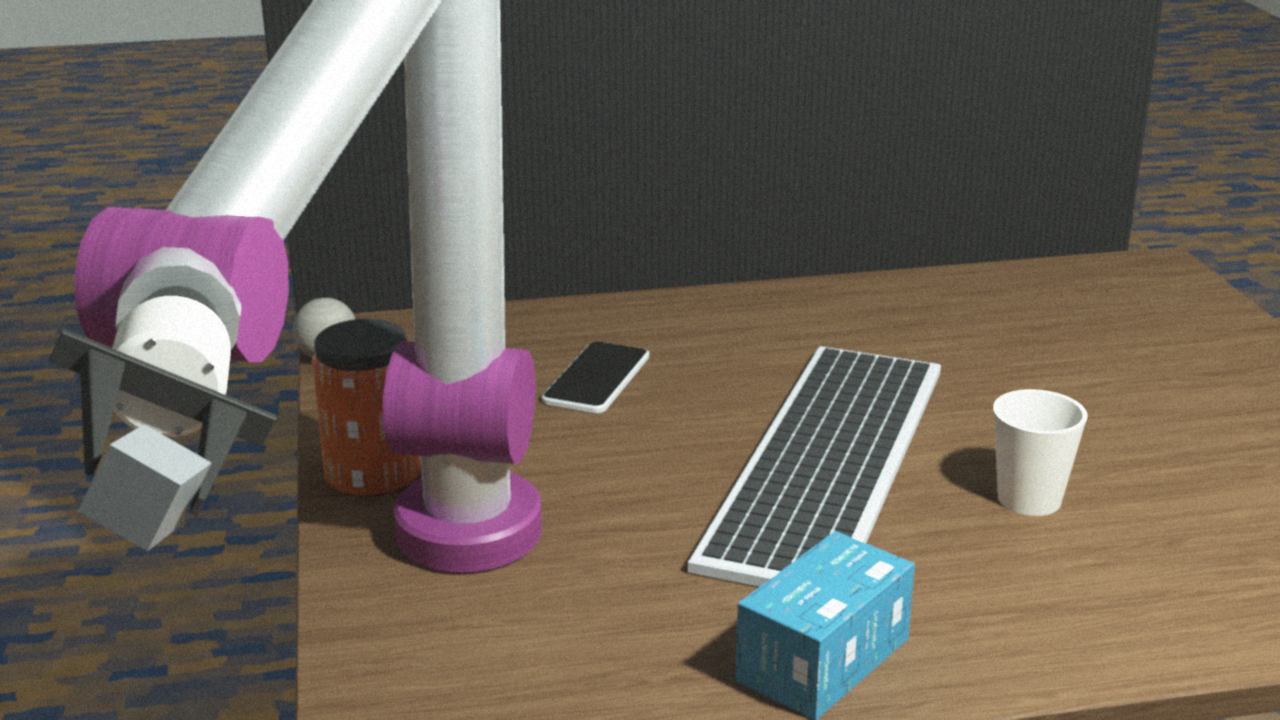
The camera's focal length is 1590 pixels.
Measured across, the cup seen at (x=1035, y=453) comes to 0.2 ft.
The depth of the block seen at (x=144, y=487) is 2.5 ft.
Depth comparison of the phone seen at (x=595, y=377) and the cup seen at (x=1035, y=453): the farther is the phone.
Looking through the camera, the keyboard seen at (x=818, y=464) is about 4.8 ft away.
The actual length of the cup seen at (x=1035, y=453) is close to 0.4 ft.
